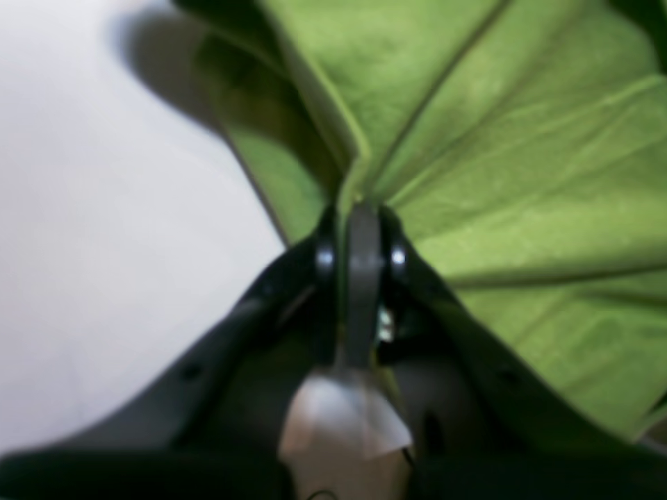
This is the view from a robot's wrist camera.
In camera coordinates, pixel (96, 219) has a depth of 4.1 inches.
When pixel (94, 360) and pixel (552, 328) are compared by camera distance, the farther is pixel (552, 328).
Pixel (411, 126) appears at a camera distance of 4.5 inches.
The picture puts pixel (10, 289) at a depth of 3.9 inches.
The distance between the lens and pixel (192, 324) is 4.5 inches.
